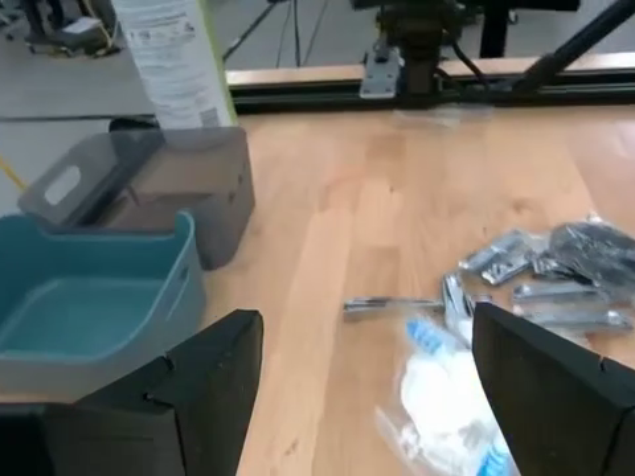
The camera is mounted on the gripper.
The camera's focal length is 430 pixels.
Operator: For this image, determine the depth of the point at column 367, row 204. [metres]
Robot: 0.455 metres.
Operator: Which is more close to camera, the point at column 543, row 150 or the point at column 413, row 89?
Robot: The point at column 543, row 150.
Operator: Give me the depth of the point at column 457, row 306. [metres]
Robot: 0.334 metres.
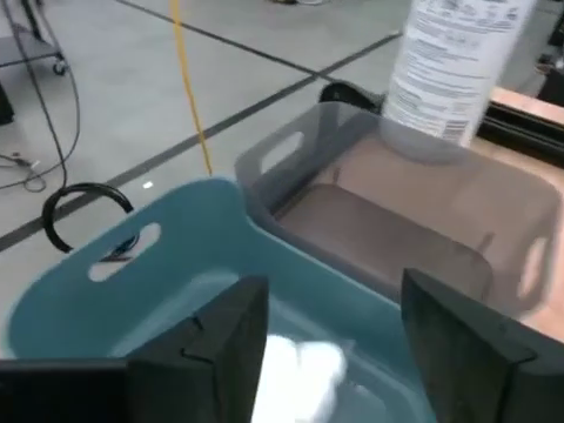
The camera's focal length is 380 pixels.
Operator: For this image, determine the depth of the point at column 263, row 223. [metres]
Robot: 0.249 metres.
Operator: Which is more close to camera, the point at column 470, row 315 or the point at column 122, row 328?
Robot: The point at column 470, row 315.
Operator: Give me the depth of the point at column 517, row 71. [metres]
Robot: 2.816 metres.
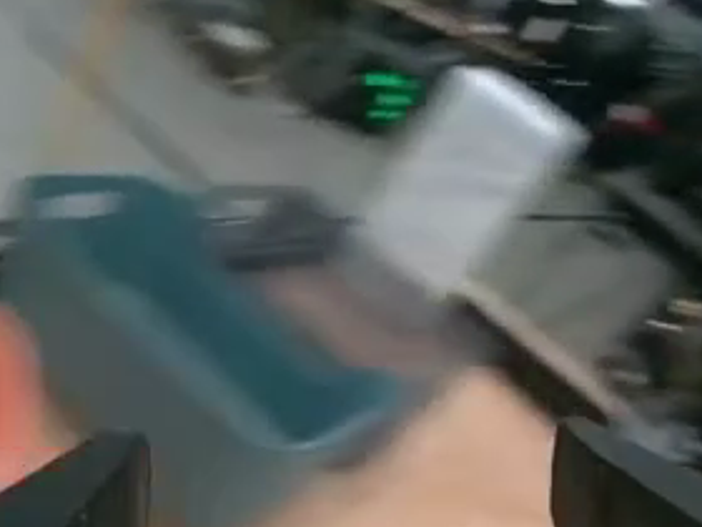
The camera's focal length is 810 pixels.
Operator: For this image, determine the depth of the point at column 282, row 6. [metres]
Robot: 4.740 metres.
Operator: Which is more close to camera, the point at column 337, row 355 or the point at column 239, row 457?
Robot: The point at column 239, row 457.
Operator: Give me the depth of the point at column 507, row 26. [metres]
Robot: 4.981 metres.
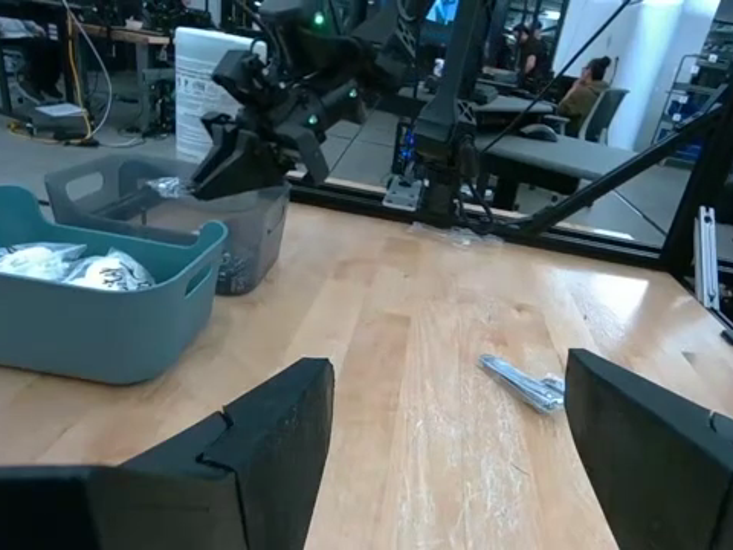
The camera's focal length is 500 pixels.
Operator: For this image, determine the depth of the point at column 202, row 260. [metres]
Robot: 0.354 metres.
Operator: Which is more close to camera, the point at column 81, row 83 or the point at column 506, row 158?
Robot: The point at column 506, row 158.
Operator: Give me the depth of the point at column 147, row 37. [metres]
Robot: 4.095 metres.
